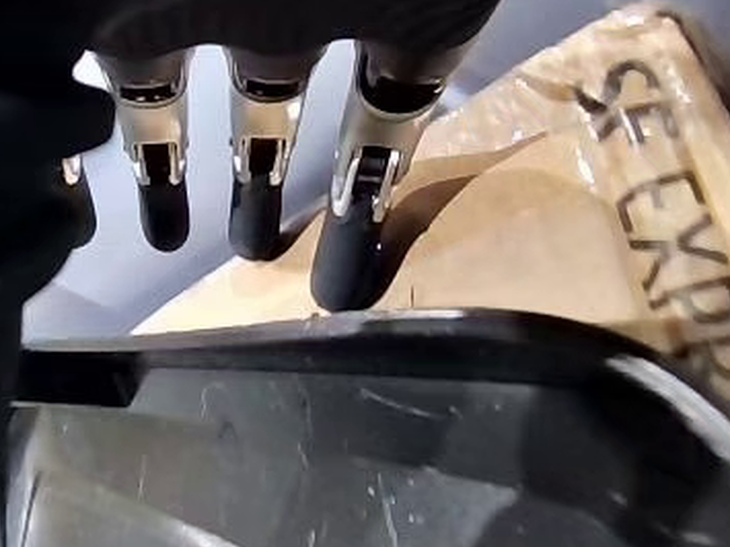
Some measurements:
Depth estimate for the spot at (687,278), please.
Approximately 4.9 inches

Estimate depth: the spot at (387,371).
Approximately 5.3 inches

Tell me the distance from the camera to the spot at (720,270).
Approximately 4.8 inches

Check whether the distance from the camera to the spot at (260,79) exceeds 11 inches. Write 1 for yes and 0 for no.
0

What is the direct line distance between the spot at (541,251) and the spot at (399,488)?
Approximately 2.2 inches

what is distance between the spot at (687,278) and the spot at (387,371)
Approximately 2.1 inches

